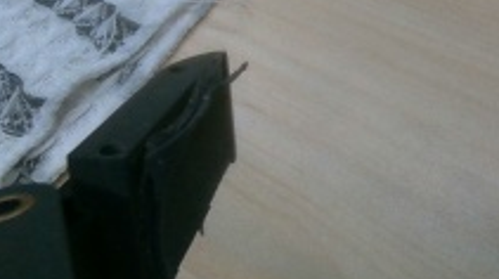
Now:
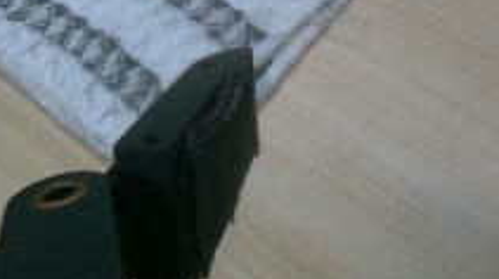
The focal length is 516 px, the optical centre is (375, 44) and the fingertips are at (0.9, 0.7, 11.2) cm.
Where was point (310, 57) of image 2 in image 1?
[187, 46]
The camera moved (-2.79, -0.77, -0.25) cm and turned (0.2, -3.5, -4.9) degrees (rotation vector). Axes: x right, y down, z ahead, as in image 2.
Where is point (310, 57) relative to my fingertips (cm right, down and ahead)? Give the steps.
Match in image 1: (187, 46)
Lens distortion: small
Corrected for the turn = (187, 46) rotated by (-0.2, 3.5, 4.9) degrees = (222, 33)
Shift in x = 222 - 310 = -88 px
Pixels from centre = 222 - 375 = -153 px
Depth = (focal length * move right - pixels from centre * move ahead) / shift = (516 * (-2.79) - (-153) * (-0.25)) / (-88) = (-1439.64 - 38.25) / (-88) = -1477.89 / (-88) = 16.8 cm
Right of the camera = (x - centre x) * depth / focal length = (310 - 375) * 16.8 / 516 = -2.1 cm
Down from the camera = (y - centre y) * depth / focal length = (57 - 44) * 16.8 / 516 = 0.4 cm
From the fingertips = (right, down, depth) - fingertips = (-2.1, 0.4, 16.8) - (0.9, 0.7, 11.2) = (-3.0, -0.3, 5.6) cm
Would the fingertips close on that exact spot? no
